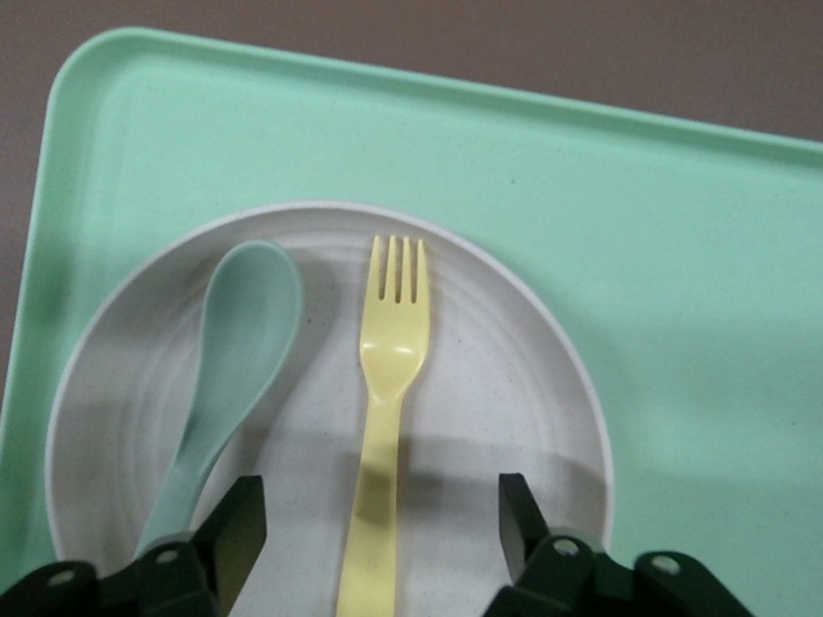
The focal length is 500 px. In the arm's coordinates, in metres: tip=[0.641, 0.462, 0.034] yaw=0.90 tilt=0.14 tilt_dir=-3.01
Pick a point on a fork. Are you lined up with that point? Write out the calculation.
Fork: pixel (382, 450)
Going straight down, the gripper lands at: (388, 474)
Gap right in the image ≈ -0.002 m
Gap up in the image ≈ 0.009 m
Image right, in the arm's axes = (cos(yaw), sin(yaw)) = (cos(0.90), sin(0.90)) = (0.622, 0.783)
Image up, in the arm's axes = (-sin(yaw), cos(yaw)) = (-0.783, 0.622)
Move = gap right × image right + gap up × image up = -0.002 × (0.622, 0.783) + 0.009 × (-0.783, 0.622) = (-0.008, 0.004) m
New position = tip + move = (0.641, 0.462) + (-0.008, 0.004) = (0.633, 0.466) m
Length of the move = √((-0.008)² + 0.004²) = 0.009 m
Lined up (within 0.02 m)? 0.009 < 0.02, so yes
